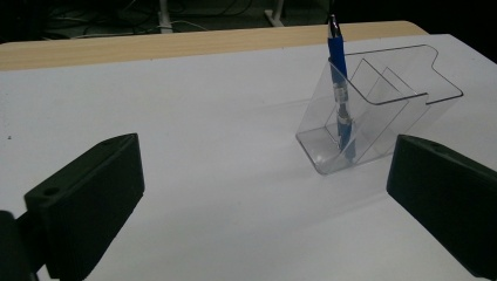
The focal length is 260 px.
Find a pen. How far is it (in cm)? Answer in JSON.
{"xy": [335, 39], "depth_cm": 20.3}
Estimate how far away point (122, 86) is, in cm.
30.1
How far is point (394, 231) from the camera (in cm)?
23.5
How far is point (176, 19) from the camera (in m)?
1.549
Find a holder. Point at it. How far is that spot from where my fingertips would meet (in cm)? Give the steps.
Where the fingertips would meet: at (271, 145), depth ≈ 11.2 cm
Holder: at (397, 102), depth ≈ 19.4 cm
Ahead = object depth − fingertip depth = 19.4 − 11.2 = 8.2 cm
Right of the fingertips ≈ 10.5 cm
Down from the fingertips ≈ -3.1 cm
Distance = √(ahead² + right² + down²) = √(8.2² + 10.5² + (-3.1)²) = 13.7 cm
